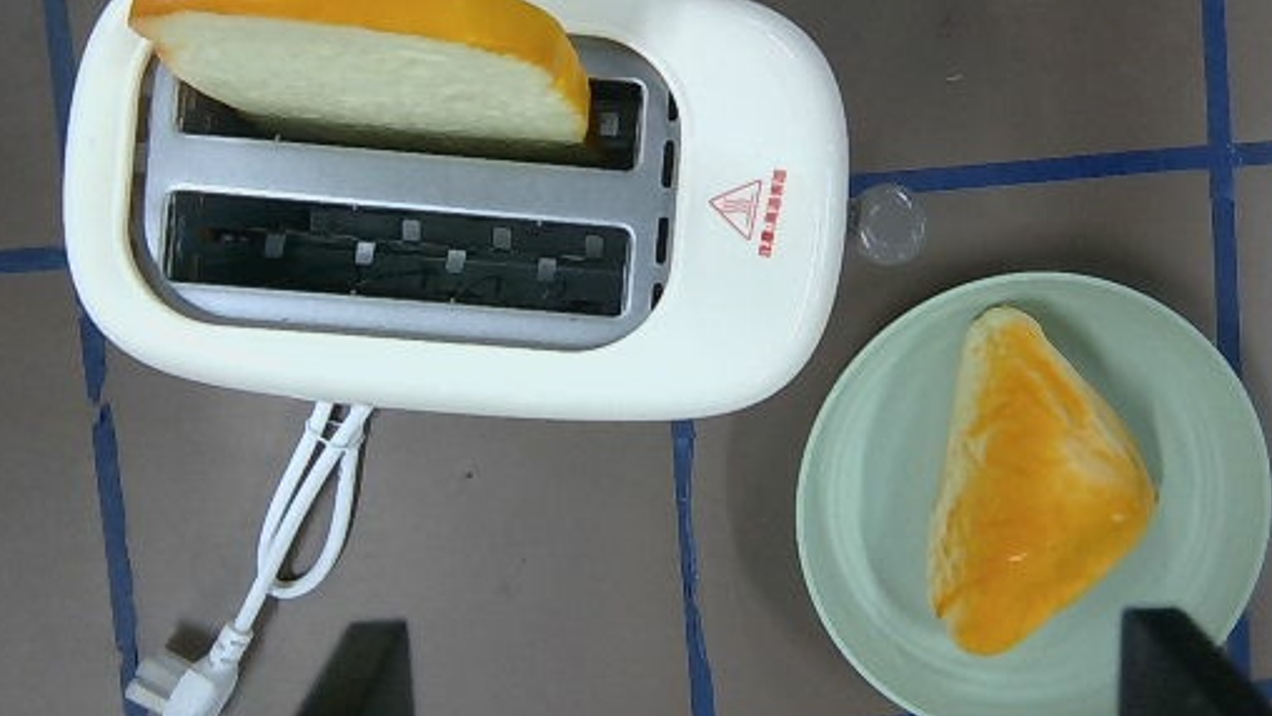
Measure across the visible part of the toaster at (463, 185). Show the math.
Physical size ~ 21.8 cm
Edges: (65, 153), (844, 216)
Size in the image = sqrt((844 - 65)**2 + (216 - 153)**2) = 782 px
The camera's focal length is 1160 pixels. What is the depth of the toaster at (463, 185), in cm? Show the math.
Distance from the camera = focal length * physical size / size in the image = 1160 * 21.8 / 782 = 32.3 cm
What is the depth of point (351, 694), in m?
0.12
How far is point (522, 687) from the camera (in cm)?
50.4
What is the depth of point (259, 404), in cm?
49.2
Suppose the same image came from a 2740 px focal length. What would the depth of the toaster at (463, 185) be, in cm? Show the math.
Distance from the camera = focal length * physical size / size in the image = 2740 * 21.8 / 782 = 76.4 cm
